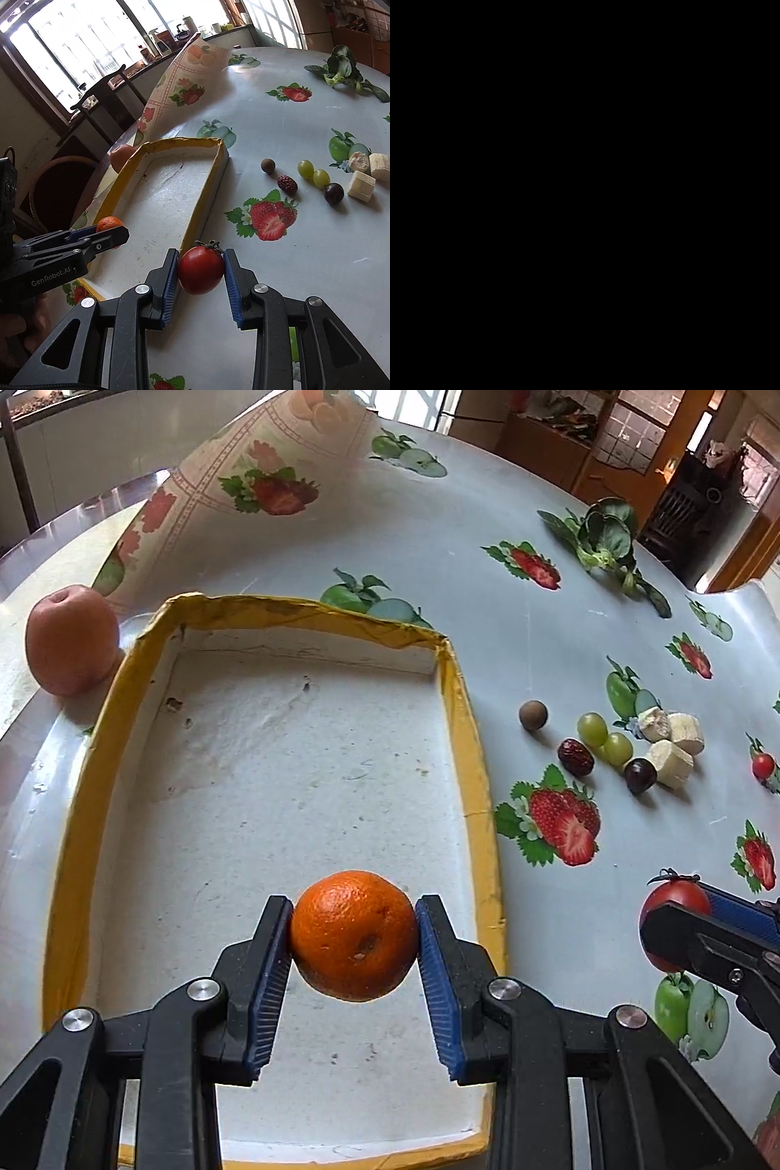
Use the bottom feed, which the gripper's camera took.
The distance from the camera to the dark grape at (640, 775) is 27.2 cm.
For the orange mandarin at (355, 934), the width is 3.3 cm.
